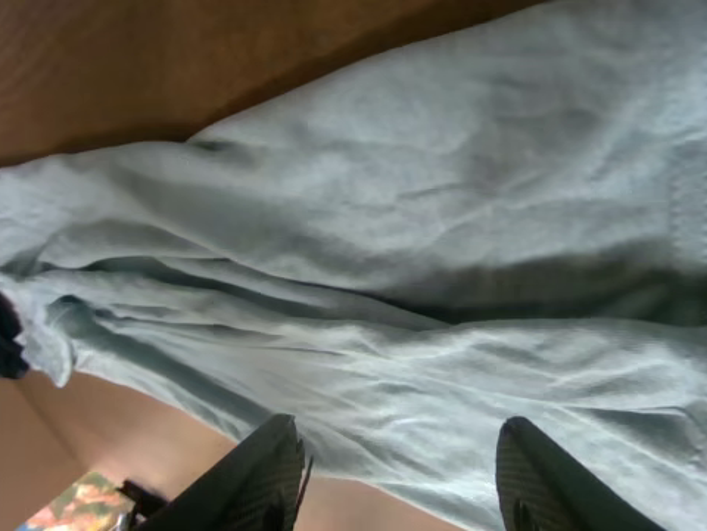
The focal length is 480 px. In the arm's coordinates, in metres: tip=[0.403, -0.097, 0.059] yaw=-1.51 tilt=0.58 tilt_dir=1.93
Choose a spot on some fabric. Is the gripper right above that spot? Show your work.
Fabric: pixel (498, 230)
Spot straight below the gripper: (520, 275)
Error right in the image ≈ -0.008 m
Error up in the image ≈ 0.012 m
Image right, in the arm's axes = (cos(yaw), sin(yaw)) = (cos(-1.51), sin(-1.51)) = (0.061, -0.998)
Image up, in the arm's axes = (-sin(yaw), cos(yaw)) = (0.998, 0.061)
Move = error right × image right + error up × image up = -0.008 × (0.061, -0.998) + 0.012 × (0.998, 0.061) = (0.011, 0.009) m
New position = tip + move = (0.403, -0.097) + (0.011, 0.009) = (0.414, -0.088) m
Distance to move = √(0.011² + 0.009²) = 0.014 m
Lined up (within 0.02 m)? 0.014 < 0.02, so yes
